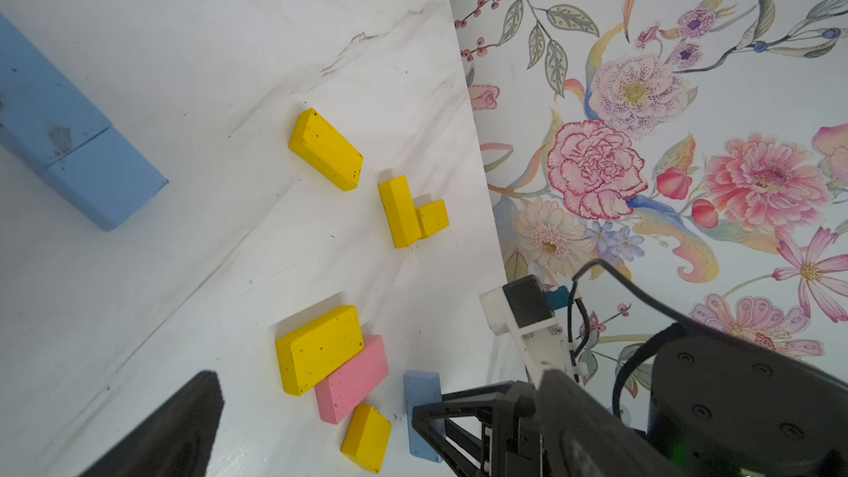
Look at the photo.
Before approaching the light blue block @ [107, 180], the arm must first move 11 cm left and 3 cm up.
Projected onto the approach axis, the distance from the fingertips to the yellow block @ [314, 349] comes to 8 cm.
With respect to the fingers, the yellow block @ [314, 349] is located on the left.
